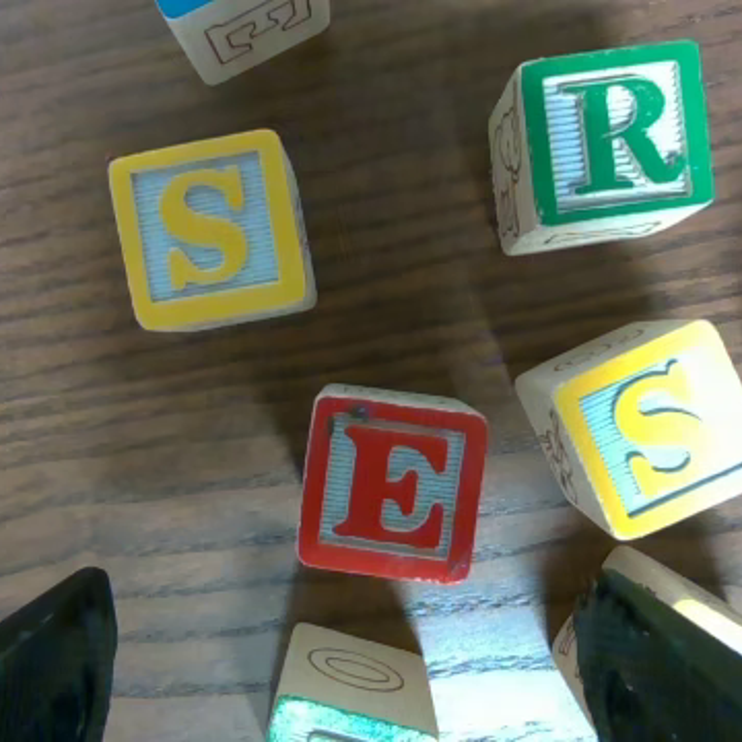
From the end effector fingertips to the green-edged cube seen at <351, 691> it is 3.8 cm.
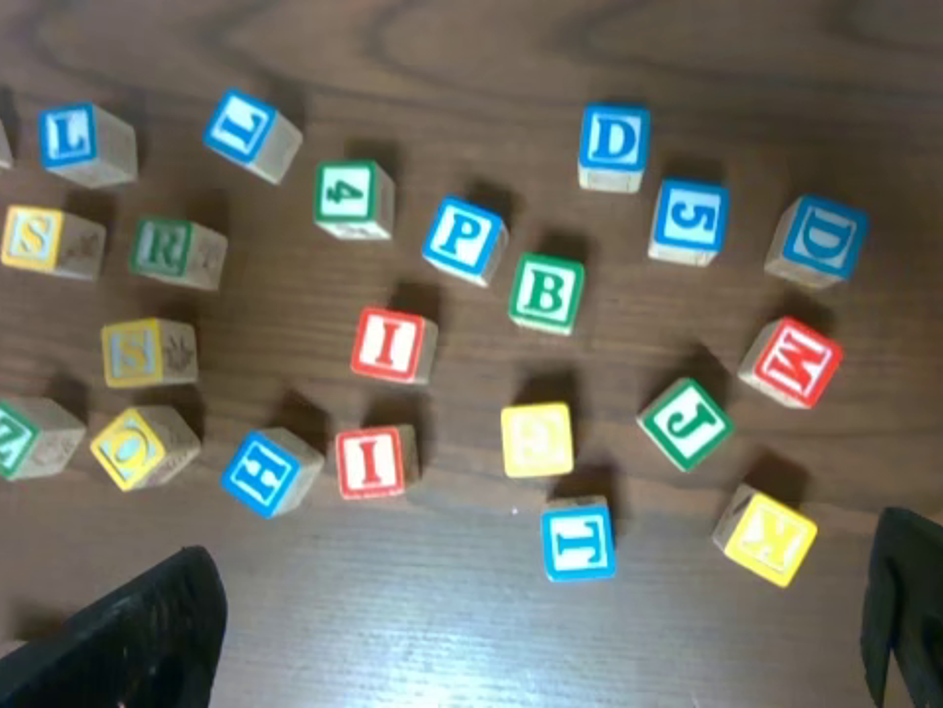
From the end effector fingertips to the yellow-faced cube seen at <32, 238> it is 34.4 cm.
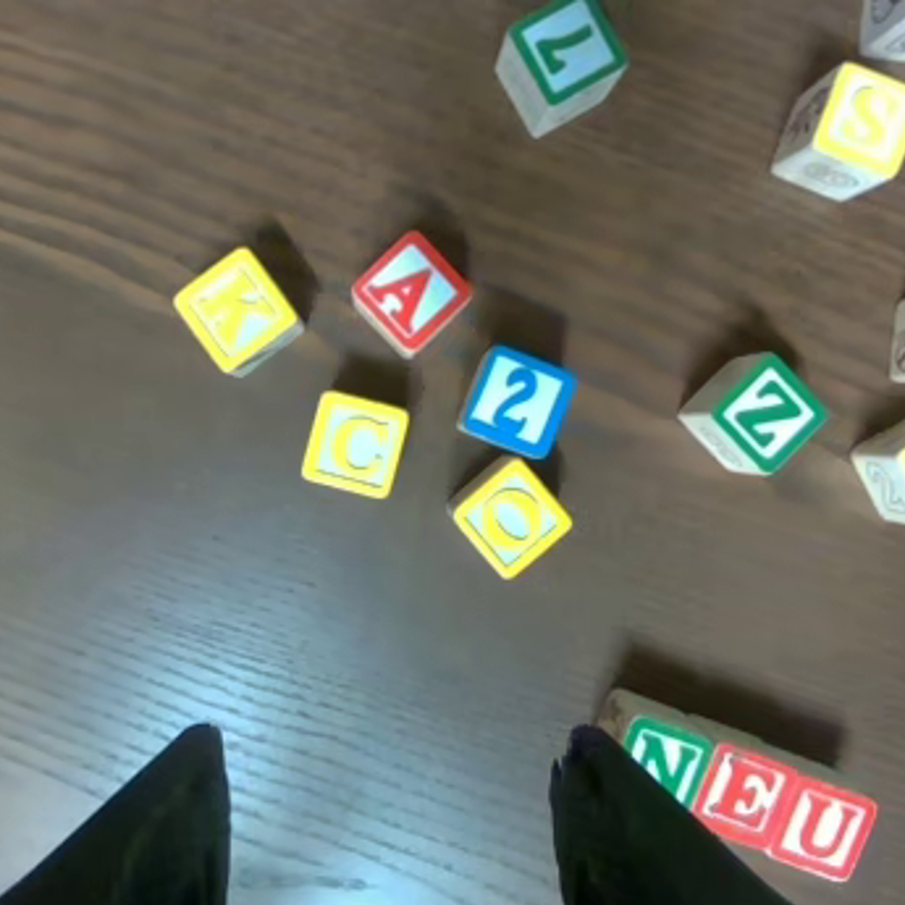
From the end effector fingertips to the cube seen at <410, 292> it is 20.3 cm.
